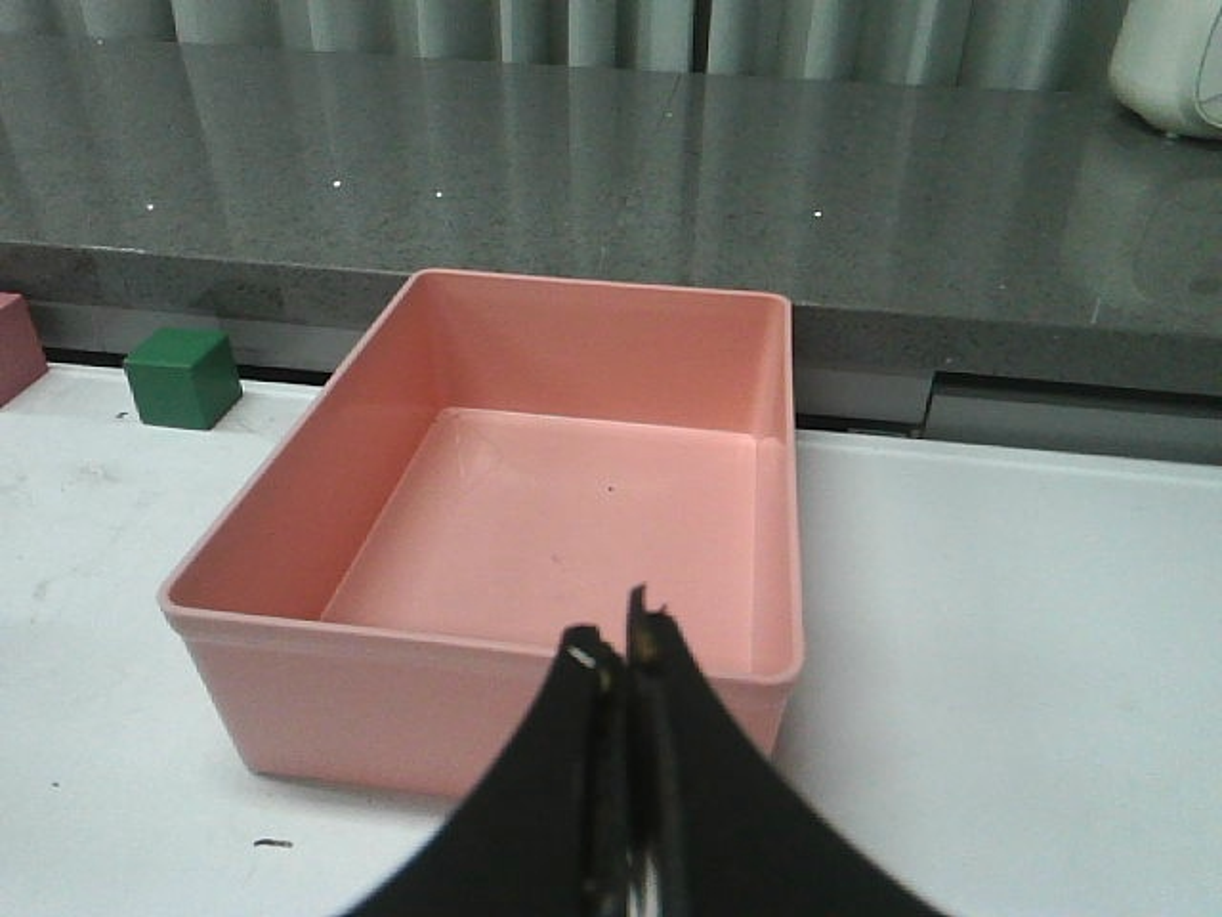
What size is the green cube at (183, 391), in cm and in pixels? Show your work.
True size: about 6.6 cm
Endpoints: (183, 329), (183, 426)
Size in pixels = 426 - 329 = 97 px
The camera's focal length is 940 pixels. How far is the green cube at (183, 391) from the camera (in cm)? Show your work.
Distance = focal length * true size / size in pixels = 940 * 6.6 / 97 = 64.0 cm
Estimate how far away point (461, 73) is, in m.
1.084
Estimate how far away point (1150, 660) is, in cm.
46.8
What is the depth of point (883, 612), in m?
0.493
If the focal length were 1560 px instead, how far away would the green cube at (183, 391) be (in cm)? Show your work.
Distance = focal length * true size / size in pixels = 1560 * 6.6 / 97 = 106.1 cm
